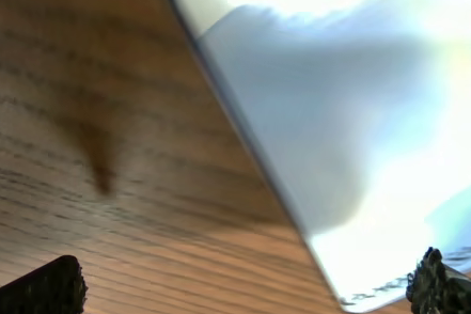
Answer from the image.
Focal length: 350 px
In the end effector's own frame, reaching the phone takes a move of 1.1 inches right, 2.2 inches up and 1.1 inches forward.
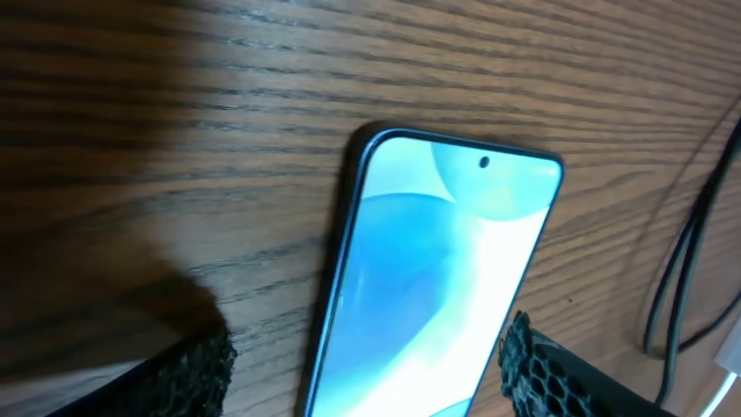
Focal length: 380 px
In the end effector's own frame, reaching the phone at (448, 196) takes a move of 0.9 inches right, 1.2 inches up and 0.9 inches forward.
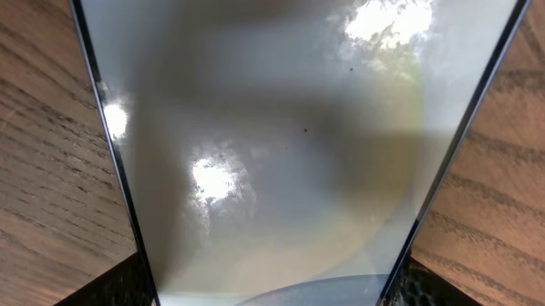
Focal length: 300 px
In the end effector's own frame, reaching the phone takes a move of 0.2 inches right, 2.1 inches up and 0.1 inches back.
